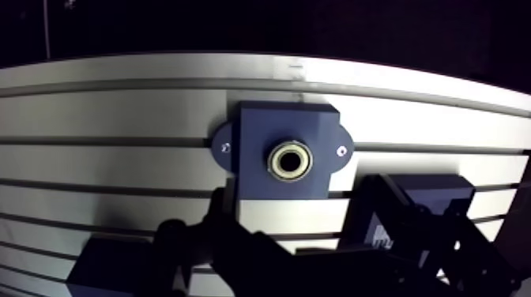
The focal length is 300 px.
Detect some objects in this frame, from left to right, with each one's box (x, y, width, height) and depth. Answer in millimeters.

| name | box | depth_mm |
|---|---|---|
| blue block with bearing | [212, 101, 142, 99] | 223 |
| dark blue box | [237, 102, 103, 98] | 221 |

